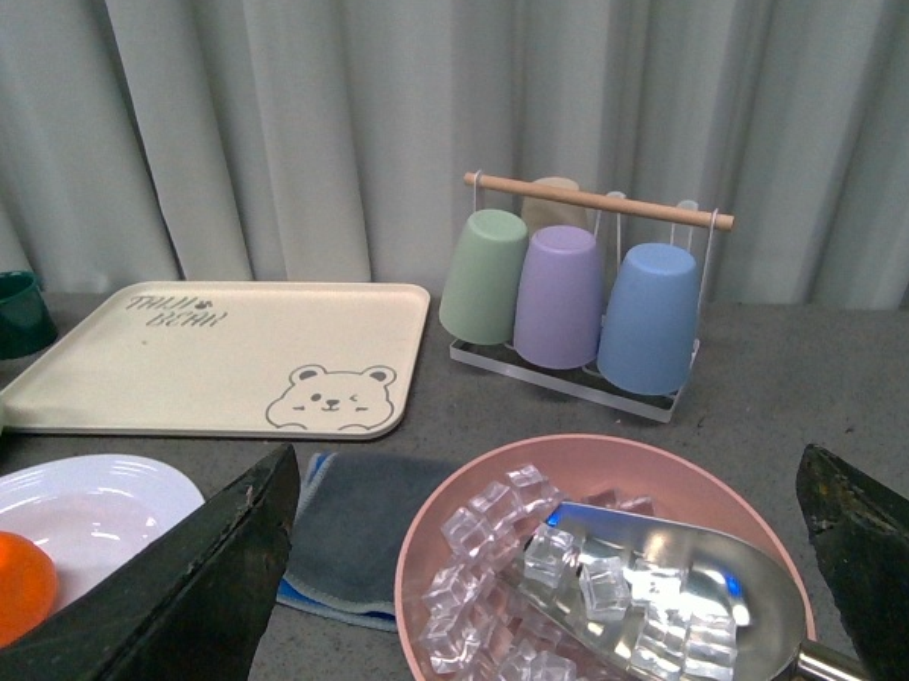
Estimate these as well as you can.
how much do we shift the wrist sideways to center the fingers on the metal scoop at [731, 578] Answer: 113 mm right
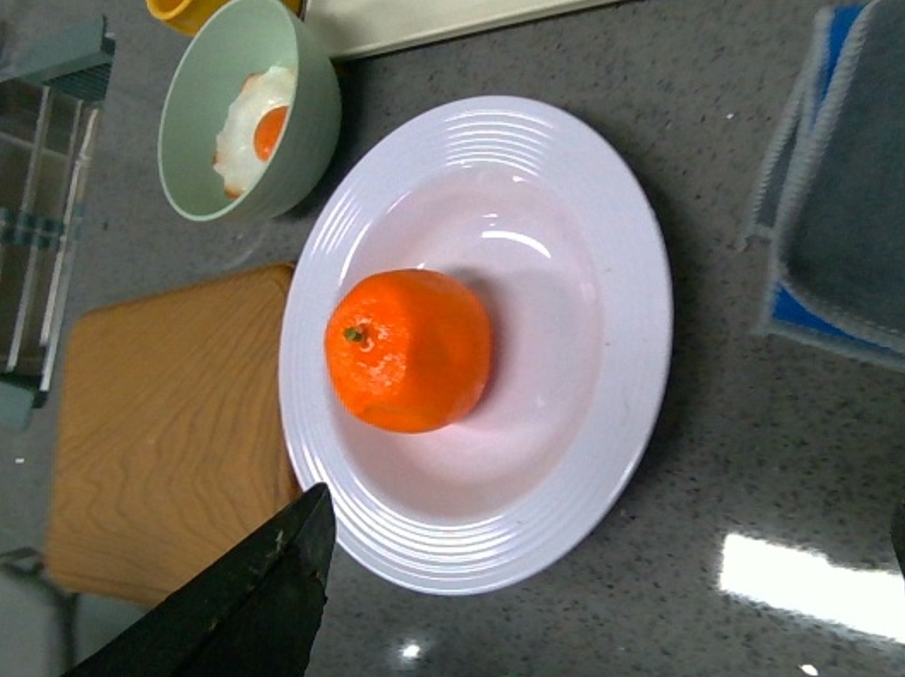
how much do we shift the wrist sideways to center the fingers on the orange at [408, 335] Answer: 64 mm left
